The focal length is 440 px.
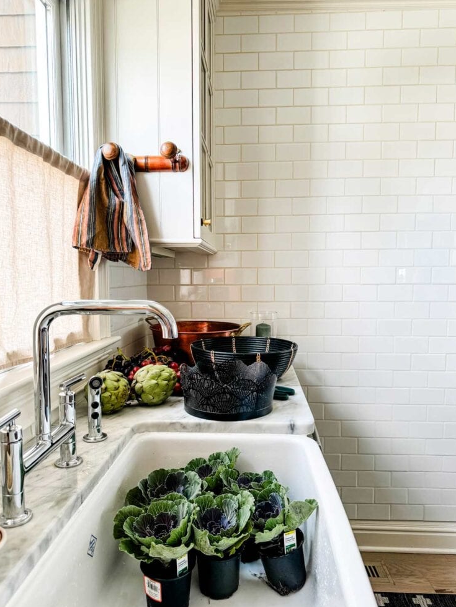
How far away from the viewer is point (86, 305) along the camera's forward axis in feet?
2.74

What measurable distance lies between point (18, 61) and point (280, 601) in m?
1.36

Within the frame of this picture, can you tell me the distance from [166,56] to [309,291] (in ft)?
3.91

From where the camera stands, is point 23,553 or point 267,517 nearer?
point 23,553

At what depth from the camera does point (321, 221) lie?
6.98 ft

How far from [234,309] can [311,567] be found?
142 centimetres

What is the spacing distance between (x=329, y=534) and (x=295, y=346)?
83cm

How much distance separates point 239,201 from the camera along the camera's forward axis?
7.04 ft

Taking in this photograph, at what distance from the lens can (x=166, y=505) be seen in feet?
2.74

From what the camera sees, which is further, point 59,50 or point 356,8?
point 356,8

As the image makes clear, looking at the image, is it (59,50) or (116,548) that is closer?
(116,548)

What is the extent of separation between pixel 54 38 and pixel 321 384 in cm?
176

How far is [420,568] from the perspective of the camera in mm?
2051

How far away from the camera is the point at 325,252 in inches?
84.0

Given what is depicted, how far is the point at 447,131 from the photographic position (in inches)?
81.1

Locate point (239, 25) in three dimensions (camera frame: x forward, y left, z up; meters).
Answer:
(2.07, -0.05, 1.31)

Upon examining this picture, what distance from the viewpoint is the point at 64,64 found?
140cm

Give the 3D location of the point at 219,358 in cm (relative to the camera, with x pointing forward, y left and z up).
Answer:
(136, 3, -17)

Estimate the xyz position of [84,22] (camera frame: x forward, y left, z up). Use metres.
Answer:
(1.38, 0.45, 0.88)

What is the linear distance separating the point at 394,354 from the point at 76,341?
59.9 inches

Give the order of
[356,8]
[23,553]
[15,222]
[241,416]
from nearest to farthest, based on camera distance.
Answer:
[23,553] → [15,222] → [241,416] → [356,8]

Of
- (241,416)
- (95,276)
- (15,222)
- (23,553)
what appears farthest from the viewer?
(95,276)

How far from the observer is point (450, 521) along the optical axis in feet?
7.08
